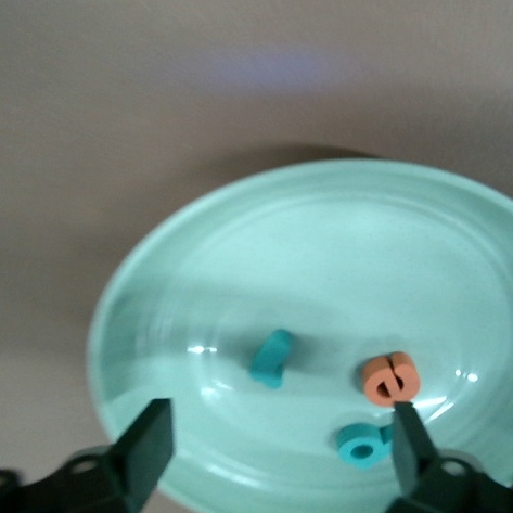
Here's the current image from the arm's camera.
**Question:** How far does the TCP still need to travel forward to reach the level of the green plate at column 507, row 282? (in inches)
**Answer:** The green plate at column 507, row 282 is 0.3 inches ahead.

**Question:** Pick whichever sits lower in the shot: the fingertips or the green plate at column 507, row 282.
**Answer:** In the shot, the fingertips appear lower than the green plate at column 507, row 282.

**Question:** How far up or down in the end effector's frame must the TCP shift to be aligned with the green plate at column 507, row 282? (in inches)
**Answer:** You'd move 2.0 inches up.

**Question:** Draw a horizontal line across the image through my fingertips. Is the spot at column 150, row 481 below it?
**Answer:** Yes.

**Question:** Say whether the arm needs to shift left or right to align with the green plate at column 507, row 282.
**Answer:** Right, I think.

